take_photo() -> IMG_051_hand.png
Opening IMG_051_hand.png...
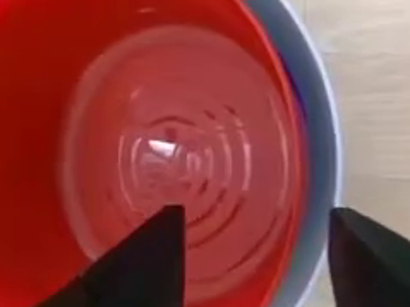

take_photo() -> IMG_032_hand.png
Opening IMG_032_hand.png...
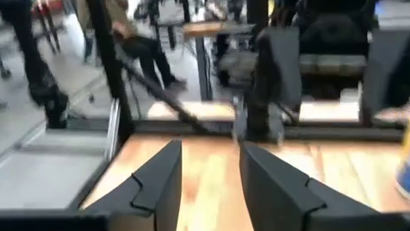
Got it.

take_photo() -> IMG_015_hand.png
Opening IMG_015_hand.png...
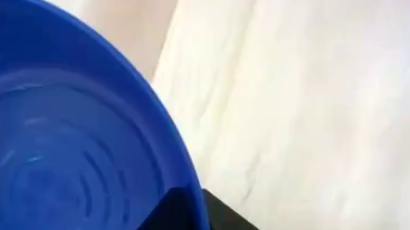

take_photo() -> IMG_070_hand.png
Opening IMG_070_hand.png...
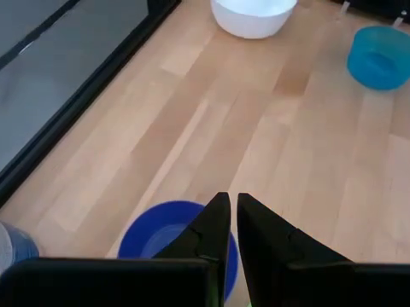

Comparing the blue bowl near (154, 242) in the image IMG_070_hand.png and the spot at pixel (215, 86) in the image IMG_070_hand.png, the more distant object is the spot at pixel (215, 86) in the image IMG_070_hand.png.
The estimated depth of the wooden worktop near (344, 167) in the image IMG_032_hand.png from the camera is 60 centimetres.
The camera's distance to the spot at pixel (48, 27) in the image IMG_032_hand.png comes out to 446 centimetres.
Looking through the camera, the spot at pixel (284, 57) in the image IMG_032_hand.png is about 21 centimetres away.
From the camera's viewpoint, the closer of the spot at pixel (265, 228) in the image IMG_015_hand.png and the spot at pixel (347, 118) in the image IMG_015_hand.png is the spot at pixel (265, 228) in the image IMG_015_hand.png.
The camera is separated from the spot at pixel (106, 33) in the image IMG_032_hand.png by 64 centimetres.
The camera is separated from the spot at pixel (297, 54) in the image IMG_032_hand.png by 20 centimetres.
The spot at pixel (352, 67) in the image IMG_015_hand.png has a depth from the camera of 27 centimetres.
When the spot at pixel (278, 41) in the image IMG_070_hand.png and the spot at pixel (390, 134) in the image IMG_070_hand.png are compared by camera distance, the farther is the spot at pixel (278, 41) in the image IMG_070_hand.png.
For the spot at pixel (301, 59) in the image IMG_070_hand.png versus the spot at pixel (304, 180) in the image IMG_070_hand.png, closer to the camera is the spot at pixel (304, 180) in the image IMG_070_hand.png.
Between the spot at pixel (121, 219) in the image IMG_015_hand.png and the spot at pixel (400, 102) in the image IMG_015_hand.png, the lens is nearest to the spot at pixel (121, 219) in the image IMG_015_hand.png.
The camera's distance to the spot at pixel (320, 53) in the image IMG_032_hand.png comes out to 20 centimetres.
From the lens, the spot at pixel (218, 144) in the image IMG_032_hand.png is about 71 centimetres away.
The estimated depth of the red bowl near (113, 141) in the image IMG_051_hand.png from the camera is 21 centimetres.
